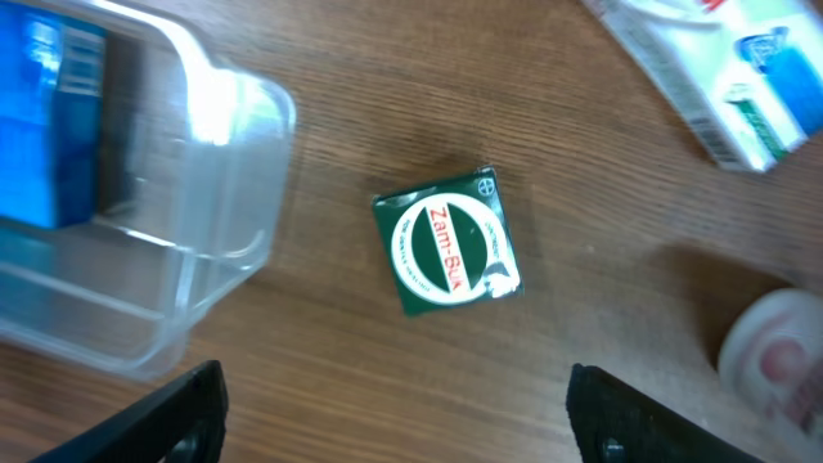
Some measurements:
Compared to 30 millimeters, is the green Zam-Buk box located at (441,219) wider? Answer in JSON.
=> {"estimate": true}
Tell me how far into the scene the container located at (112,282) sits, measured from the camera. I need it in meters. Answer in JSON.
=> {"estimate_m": 0.261}
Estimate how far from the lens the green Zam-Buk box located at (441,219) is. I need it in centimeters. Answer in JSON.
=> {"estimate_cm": 19.6}
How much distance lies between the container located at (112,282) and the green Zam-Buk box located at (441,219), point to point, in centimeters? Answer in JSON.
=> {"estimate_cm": 21.6}
